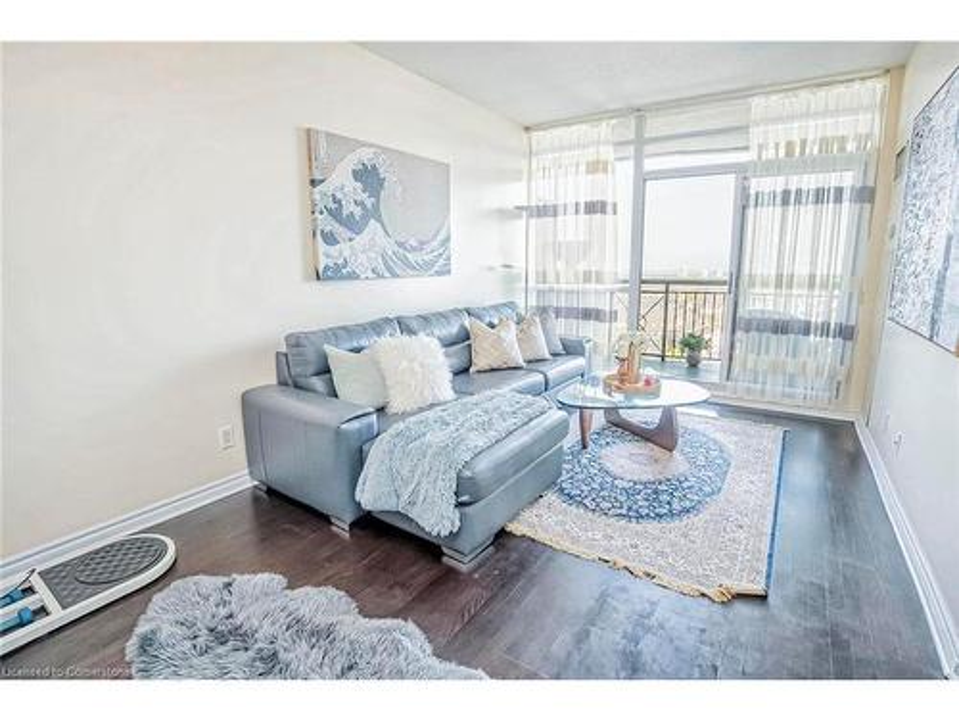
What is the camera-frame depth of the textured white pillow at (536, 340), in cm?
385.7
